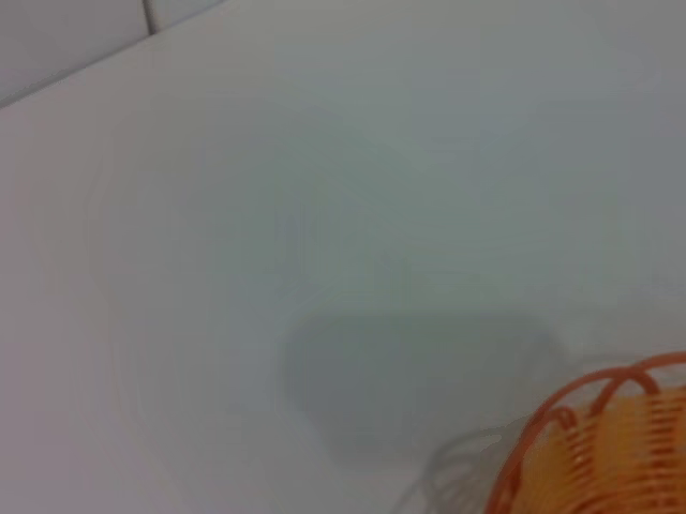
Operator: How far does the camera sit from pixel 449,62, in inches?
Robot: about 14.2 inches
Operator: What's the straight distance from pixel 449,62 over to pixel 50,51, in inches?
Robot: about 8.1 inches
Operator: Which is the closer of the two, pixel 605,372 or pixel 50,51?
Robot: pixel 605,372
